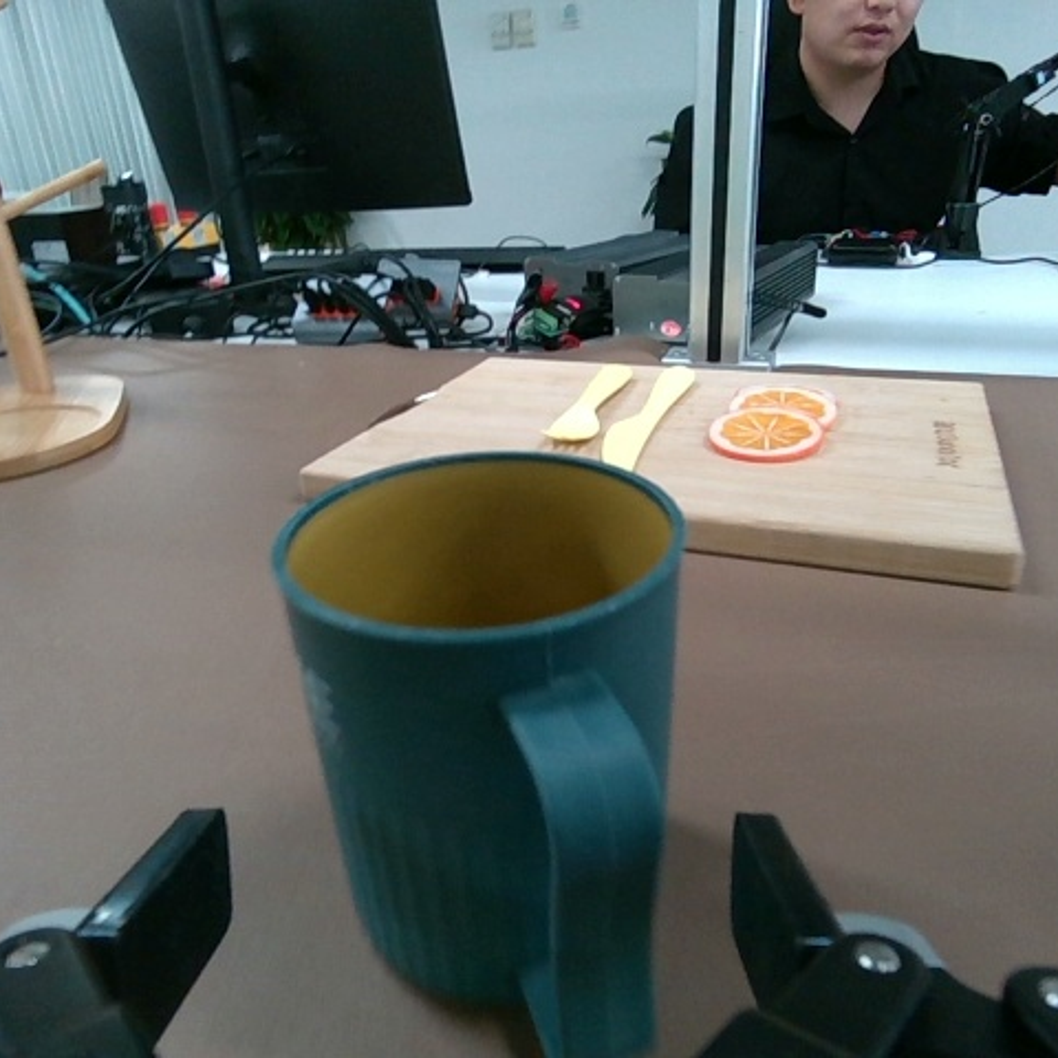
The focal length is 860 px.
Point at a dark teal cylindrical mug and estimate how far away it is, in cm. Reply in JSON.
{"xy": [486, 596], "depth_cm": 21.6}
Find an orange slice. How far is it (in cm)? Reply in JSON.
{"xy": [763, 435], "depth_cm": 43.2}
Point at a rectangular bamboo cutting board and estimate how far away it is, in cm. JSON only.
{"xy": [902, 494], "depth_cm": 37.2}
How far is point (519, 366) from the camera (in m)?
0.601
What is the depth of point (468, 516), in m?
0.208
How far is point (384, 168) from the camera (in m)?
0.973
